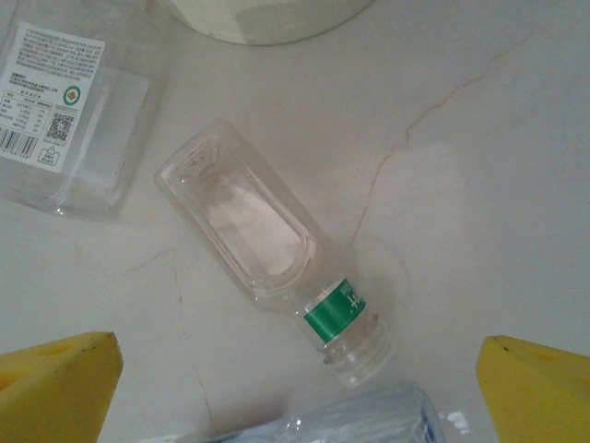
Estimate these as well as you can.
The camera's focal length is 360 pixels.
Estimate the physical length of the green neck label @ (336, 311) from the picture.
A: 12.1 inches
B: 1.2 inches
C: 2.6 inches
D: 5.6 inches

B: 1.2 inches

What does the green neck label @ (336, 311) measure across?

0.7 inches

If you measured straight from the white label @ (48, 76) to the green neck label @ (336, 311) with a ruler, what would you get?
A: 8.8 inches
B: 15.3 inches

A: 8.8 inches

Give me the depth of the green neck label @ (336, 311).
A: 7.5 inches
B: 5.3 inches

A: 7.5 inches

